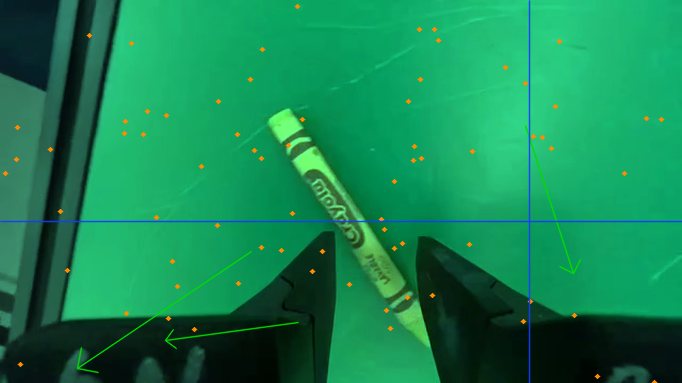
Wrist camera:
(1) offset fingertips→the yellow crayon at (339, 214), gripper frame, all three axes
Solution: left: 1.3 cm, up: 1.1 cm, forward: 0.5 cm
